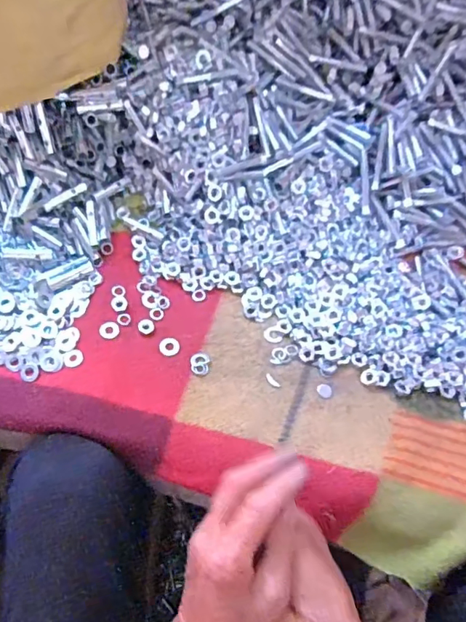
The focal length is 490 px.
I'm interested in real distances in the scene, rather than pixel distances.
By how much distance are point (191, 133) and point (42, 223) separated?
15.7cm

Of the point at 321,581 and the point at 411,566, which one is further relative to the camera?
the point at 411,566

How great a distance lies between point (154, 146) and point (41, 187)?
0.368 ft

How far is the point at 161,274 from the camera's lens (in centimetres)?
46.6

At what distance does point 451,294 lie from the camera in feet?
1.544

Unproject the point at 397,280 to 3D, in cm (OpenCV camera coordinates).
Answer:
(14.0, -1.9, 47.0)

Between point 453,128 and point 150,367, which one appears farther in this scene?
point 453,128

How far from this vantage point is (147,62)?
0.503 m

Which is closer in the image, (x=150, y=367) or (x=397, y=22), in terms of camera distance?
(x=150, y=367)

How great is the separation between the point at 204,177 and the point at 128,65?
0.141m

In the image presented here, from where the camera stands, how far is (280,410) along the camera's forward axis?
0.409 metres

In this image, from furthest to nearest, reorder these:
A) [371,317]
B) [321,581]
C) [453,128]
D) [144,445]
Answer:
[453,128]
[371,317]
[144,445]
[321,581]

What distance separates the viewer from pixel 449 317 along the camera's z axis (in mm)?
453

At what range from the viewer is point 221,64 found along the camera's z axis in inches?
19.29

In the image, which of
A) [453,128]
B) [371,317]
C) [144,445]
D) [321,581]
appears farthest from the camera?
[453,128]

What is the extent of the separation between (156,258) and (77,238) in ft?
0.259

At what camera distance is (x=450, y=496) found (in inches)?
15.45

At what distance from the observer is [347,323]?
17.61 inches

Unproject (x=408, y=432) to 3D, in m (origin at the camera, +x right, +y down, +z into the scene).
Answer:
(0.141, 0.104, 0.412)

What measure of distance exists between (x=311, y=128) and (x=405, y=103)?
0.084 meters

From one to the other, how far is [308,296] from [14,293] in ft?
0.870

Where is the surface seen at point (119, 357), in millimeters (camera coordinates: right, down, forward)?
(-102, 43, 424)

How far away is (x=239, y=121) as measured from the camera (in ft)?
1.591
